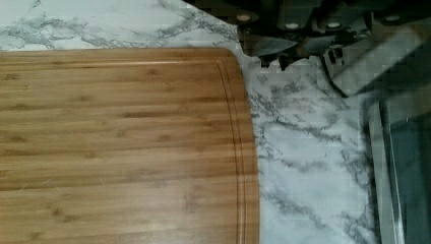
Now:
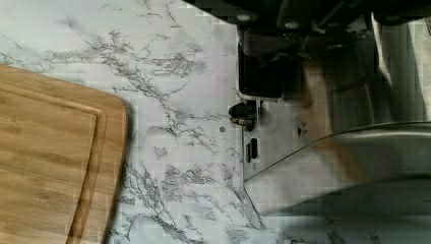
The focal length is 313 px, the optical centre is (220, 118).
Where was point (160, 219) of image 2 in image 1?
[279, 121]
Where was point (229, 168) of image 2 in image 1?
[312, 76]
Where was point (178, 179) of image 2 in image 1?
[281, 93]
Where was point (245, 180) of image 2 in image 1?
[335, 75]
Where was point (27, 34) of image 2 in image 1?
[137, 22]
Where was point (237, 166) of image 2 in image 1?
[317, 73]
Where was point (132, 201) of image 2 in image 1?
[258, 115]
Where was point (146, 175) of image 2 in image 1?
[260, 96]
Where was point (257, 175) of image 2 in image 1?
[345, 68]
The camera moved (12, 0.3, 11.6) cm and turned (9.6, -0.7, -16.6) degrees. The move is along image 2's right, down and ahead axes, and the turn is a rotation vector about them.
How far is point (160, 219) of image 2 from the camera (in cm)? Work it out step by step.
Match in image 1: (279, 121)
Lens distortion: small
With the camera's turn undone = (279, 121) rotated by (-9.6, 0.7, 16.6) degrees = (273, 191)
Disparity in x = 273 - 160 = 113 px
Pixels from centre = 273 - 220 = 53 px
Depth = (focal length * move right - pixels from centre * move ahead) / disparity = (313 * 12 - 53 * 11.6) / 113 = (3756 - 614.8) / 113 = 3141.2 / 113 = 27.8 cm
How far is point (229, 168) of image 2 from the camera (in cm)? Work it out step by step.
Match in image 1: (312, 76)
Lens distortion: small
With the camera's turn undone = (312, 76) rotated by (-9.6, 0.7, 16.6) degrees = (317, 157)
Disparity in x = 317 - 229 = 88 px
Pixels from centre = 317 - 220 = 97 px
Depth = (focal length * move right - pixels from centre * move ahead) / disparity = (313 * 12 - 97 * 11.6) / 88 = (3756 - 1125.2) / 88 = 2630.8 / 88 = 29.9 cm
